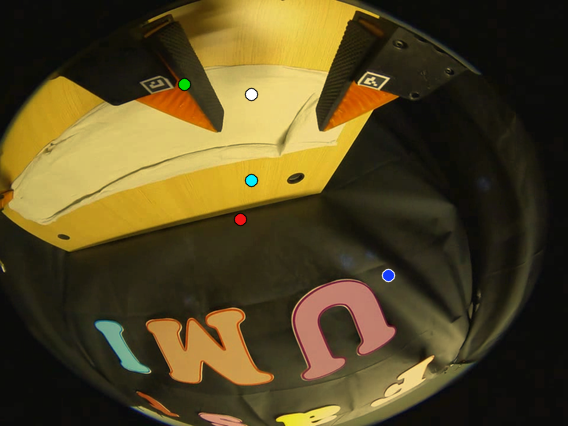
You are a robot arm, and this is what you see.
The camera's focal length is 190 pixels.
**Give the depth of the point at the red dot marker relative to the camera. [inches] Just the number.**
22.5

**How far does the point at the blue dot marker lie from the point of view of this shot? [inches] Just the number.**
19.2

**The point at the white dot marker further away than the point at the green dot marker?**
yes

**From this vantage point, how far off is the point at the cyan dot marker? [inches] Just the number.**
18.6

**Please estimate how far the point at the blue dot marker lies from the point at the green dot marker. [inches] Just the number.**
25.0

